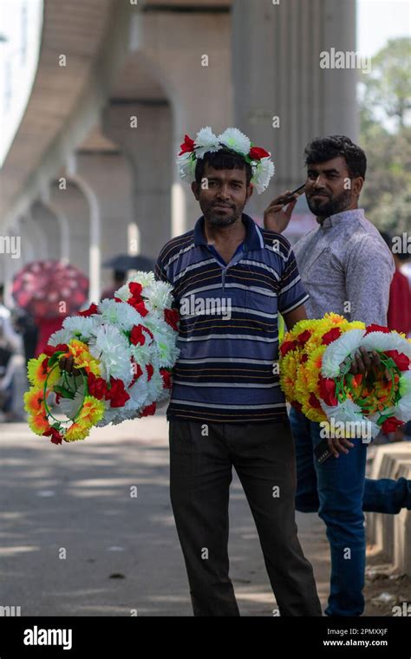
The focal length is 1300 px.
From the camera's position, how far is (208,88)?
22.0 meters

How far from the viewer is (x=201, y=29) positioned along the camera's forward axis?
2092cm

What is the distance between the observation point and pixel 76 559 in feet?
25.2

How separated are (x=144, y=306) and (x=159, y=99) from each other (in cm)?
2281

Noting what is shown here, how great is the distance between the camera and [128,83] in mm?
24953

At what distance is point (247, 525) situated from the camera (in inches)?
344

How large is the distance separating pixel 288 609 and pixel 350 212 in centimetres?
176

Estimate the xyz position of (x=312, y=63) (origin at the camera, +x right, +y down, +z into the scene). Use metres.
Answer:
(1.29, -3.21, 15.71)

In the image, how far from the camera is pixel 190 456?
4742 mm

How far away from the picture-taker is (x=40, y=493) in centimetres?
1034

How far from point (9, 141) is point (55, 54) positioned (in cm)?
1566

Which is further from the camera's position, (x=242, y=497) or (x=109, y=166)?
(x=109, y=166)

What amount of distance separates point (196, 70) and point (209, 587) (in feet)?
57.9

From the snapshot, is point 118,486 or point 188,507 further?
point 118,486

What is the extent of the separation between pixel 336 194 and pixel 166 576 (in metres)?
2.68

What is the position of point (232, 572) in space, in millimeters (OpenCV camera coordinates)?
(153, 1365, 7297)

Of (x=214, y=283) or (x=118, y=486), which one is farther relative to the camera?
(x=118, y=486)

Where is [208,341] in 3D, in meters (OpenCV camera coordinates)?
(0.01, 0.04, 4.71)

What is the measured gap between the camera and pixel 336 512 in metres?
5.39

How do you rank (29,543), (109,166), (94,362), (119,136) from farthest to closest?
1. (109,166)
2. (119,136)
3. (29,543)
4. (94,362)

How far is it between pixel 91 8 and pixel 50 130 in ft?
57.0

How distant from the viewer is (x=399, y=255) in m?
12.2

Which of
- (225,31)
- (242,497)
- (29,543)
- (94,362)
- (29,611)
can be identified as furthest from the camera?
(225,31)
